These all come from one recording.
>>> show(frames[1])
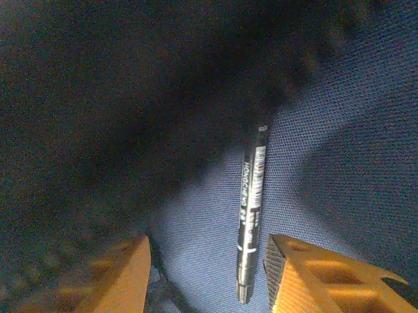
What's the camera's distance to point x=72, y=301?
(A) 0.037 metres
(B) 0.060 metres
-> (B) 0.060 metres
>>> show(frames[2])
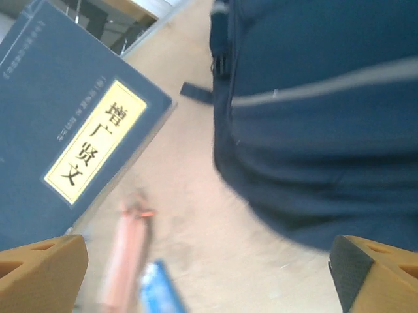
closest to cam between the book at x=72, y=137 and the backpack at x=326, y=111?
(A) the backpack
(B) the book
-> (B) the book
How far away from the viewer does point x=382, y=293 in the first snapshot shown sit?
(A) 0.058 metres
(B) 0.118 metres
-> (A) 0.058 metres
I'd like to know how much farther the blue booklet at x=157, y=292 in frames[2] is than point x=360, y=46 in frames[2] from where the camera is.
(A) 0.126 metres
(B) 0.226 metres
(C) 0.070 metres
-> (B) 0.226 metres
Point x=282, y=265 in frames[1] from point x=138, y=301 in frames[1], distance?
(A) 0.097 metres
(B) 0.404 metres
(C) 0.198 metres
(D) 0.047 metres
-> (D) 0.047 metres
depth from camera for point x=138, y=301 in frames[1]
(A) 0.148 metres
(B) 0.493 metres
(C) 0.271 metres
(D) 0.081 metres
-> (D) 0.081 metres
